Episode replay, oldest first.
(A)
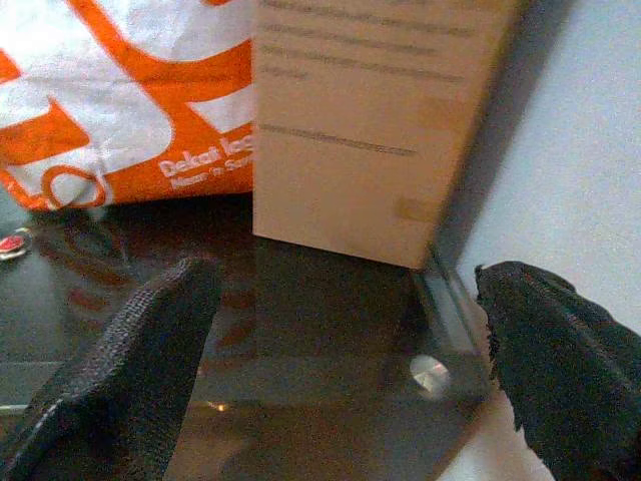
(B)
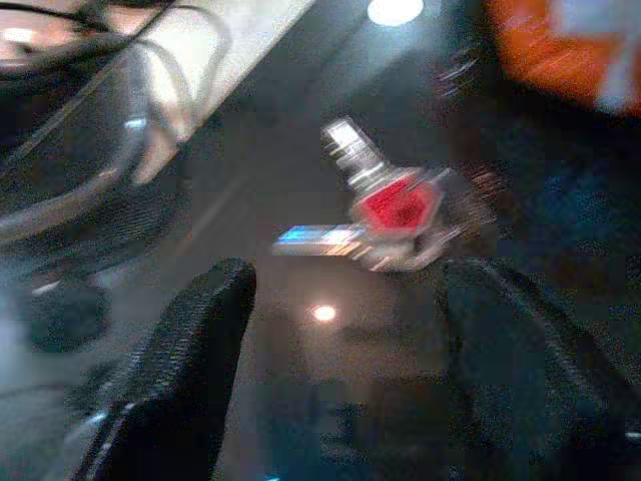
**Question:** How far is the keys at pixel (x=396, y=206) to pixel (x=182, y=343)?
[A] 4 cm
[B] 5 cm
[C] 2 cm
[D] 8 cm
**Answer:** D

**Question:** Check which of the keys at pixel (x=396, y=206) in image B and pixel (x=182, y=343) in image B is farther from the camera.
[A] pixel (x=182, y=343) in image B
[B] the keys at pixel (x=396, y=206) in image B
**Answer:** B

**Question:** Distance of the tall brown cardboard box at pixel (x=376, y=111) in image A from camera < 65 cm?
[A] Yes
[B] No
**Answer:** A

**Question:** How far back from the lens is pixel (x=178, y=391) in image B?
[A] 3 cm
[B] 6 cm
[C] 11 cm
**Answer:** B

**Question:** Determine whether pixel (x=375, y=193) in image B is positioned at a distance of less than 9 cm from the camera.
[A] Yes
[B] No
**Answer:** B

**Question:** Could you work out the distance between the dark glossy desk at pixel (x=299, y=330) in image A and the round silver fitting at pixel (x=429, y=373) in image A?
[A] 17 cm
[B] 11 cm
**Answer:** B

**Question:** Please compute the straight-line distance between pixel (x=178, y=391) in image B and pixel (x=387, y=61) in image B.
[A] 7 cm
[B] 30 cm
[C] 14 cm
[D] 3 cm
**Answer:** C

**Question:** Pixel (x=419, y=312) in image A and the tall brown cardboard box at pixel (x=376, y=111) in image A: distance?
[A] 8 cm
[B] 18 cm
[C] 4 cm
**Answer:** B

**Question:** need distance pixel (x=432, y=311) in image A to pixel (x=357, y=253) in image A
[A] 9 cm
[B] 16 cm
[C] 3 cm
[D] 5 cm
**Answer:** A

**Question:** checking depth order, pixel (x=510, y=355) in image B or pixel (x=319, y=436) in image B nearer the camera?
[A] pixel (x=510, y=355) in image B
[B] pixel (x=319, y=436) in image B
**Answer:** A

